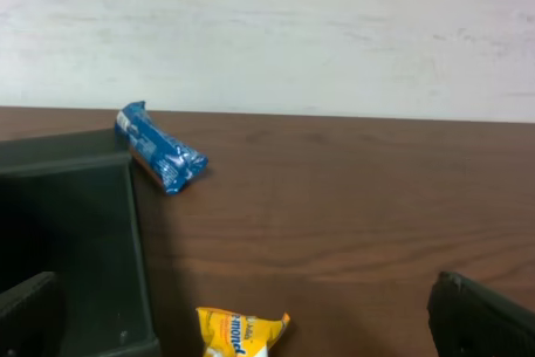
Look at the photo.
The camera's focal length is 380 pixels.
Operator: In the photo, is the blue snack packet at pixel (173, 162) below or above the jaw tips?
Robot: above
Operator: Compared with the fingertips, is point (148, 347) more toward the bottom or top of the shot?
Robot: bottom
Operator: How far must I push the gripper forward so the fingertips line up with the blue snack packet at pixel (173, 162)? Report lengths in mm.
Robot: 312
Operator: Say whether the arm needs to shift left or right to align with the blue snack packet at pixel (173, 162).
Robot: left
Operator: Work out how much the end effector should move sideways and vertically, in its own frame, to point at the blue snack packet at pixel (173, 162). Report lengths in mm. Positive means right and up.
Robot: [-78, -104]
